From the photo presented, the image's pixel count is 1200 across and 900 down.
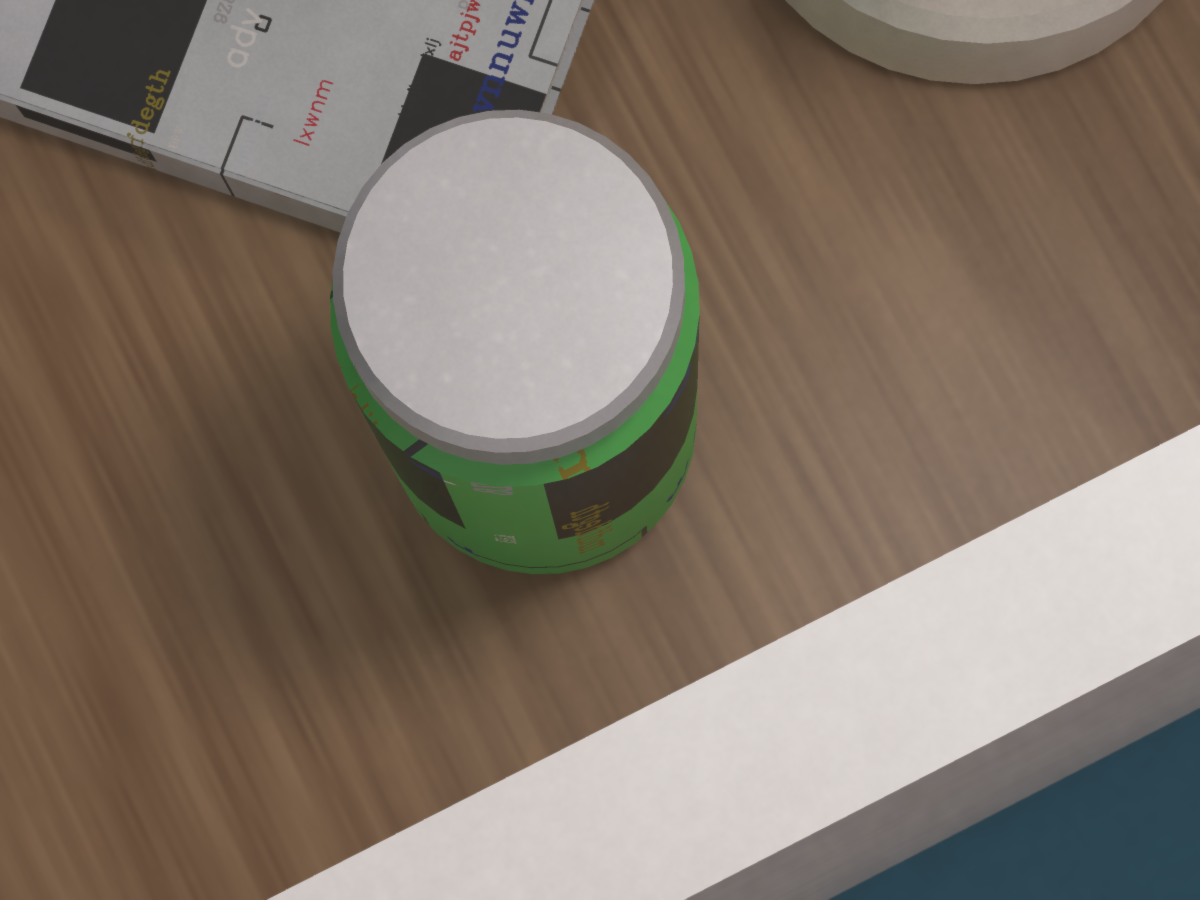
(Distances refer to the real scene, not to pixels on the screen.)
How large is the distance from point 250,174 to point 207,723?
0.377 feet

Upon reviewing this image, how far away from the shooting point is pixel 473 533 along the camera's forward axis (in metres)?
0.563

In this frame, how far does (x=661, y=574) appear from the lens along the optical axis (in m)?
0.608

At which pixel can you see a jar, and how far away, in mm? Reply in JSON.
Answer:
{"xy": [522, 337], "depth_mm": 483}

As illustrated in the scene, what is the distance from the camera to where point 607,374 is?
1.581 ft

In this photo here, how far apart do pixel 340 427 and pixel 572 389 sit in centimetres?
14.4

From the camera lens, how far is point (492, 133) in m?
0.490

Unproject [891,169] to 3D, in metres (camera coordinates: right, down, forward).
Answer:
(0.062, -0.060, 0.623)

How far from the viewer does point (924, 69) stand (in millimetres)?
617

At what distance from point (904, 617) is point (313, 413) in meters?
0.319

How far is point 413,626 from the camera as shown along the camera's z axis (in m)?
0.608

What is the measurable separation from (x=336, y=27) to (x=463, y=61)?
0.092 ft

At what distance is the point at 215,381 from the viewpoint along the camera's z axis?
619 millimetres

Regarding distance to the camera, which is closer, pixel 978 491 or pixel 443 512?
pixel 443 512

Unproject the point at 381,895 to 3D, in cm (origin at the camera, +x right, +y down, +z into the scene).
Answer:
(-2.3, 4.7, 30.9)

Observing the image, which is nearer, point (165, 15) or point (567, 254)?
point (567, 254)

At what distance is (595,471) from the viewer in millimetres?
503

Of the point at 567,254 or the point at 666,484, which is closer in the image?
the point at 567,254
